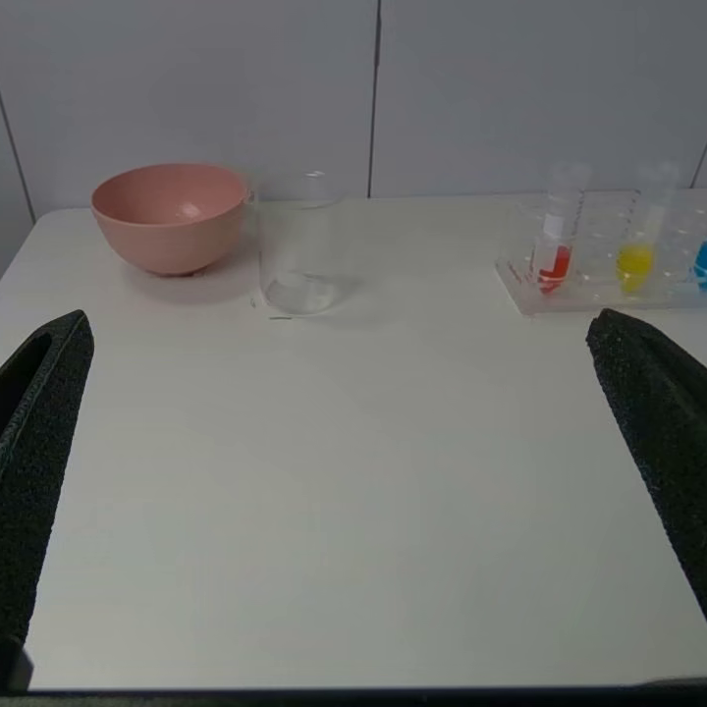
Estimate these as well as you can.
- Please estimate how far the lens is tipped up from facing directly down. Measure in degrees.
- 50°
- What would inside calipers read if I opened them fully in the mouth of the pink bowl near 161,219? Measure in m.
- 0.137 meters
